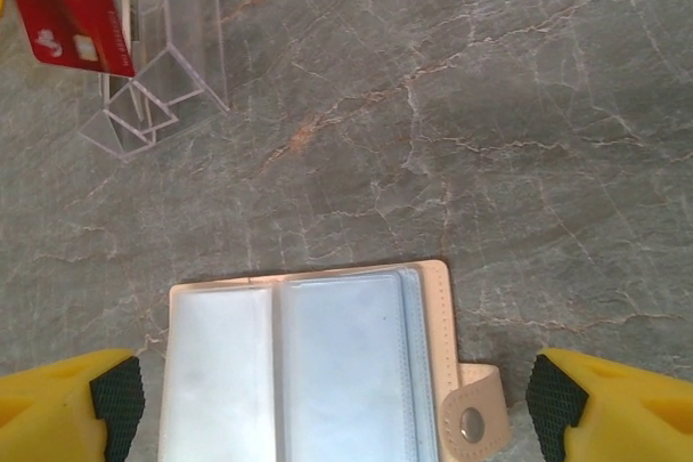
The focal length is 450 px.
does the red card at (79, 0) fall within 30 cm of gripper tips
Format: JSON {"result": true}
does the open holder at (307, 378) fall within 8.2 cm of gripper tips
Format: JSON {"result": false}
